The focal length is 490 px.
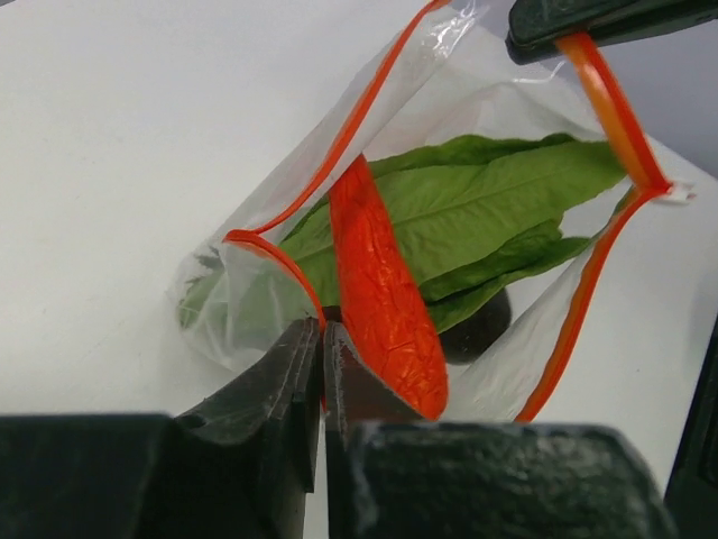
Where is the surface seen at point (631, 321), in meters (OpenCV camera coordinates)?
(0.237, 0.046, 0.437)

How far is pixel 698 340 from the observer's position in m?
0.448

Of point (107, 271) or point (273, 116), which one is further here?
point (273, 116)

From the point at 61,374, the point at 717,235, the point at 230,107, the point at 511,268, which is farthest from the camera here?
the point at 717,235

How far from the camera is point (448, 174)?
0.208 metres

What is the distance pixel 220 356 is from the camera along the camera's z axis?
0.319 metres

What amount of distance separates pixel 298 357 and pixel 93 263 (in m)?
0.291

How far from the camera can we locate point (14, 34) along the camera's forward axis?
0.421 m

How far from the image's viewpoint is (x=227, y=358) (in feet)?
1.039

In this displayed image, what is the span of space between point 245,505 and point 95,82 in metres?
0.463

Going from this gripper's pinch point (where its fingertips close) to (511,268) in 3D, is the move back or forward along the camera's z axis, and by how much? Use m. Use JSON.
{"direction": "forward", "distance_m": 0.066}

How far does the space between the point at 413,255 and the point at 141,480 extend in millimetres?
180

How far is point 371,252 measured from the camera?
18.5 cm

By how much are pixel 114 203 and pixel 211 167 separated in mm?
81

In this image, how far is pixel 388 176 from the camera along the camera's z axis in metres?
0.221

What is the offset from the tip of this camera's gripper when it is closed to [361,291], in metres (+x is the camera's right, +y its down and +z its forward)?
(0.014, -0.010, 0.030)

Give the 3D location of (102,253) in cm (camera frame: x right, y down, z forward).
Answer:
(-18.6, -1.2, 34.3)

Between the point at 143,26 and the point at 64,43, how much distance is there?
73mm

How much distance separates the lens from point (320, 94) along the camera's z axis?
1.525 feet

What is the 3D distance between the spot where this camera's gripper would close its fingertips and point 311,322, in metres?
0.011

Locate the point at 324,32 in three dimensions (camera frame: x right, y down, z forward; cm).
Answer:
(-3.8, -25.2, 52.1)

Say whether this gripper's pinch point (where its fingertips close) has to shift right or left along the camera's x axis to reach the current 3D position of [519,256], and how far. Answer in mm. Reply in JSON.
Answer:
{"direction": "right", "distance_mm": 80}

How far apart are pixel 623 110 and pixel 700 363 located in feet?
1.204

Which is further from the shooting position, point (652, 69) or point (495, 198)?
point (652, 69)

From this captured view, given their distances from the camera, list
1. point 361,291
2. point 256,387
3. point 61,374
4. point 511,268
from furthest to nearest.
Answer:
point 61,374 → point 511,268 → point 361,291 → point 256,387

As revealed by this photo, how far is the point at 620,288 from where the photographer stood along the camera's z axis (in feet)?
1.487

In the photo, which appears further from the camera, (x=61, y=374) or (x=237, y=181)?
(x=237, y=181)
